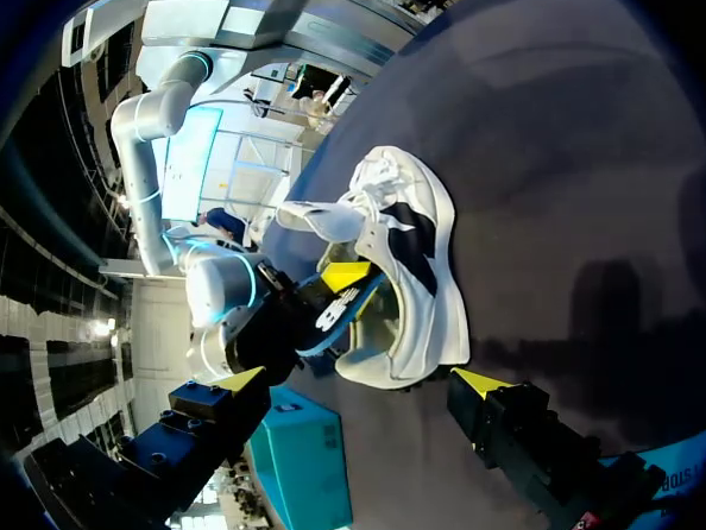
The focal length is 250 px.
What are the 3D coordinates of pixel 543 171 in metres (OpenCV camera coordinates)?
(0.169, -0.087, 0.166)

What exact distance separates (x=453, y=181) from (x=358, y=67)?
717 mm

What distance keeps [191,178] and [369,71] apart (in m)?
1.715

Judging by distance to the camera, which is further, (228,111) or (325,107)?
(228,111)

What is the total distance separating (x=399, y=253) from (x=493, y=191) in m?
0.116

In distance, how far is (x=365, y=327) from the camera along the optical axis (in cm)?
24.0

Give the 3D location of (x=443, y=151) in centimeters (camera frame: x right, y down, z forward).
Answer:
(10.9, -14.0, 27.1)

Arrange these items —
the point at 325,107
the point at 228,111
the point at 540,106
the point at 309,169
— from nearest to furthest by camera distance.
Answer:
the point at 540,106
the point at 309,169
the point at 325,107
the point at 228,111

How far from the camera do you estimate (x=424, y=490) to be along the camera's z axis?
219mm

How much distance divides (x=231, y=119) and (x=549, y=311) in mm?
3735

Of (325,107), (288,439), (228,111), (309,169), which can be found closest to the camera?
(288,439)

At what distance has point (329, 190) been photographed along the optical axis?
1.735 feet

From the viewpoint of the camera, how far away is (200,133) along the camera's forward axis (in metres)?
1.685

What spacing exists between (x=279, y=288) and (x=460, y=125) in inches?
10.97

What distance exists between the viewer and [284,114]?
8.977ft

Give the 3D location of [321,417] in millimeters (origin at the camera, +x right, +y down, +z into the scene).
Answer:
(-60, 281, 401)

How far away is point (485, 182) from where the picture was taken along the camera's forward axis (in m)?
0.221

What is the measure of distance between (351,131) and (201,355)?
1.637ft

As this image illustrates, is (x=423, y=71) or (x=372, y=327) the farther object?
(x=423, y=71)

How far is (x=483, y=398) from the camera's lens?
69mm

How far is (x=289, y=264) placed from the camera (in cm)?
72.6

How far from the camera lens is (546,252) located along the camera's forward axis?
0.541ft
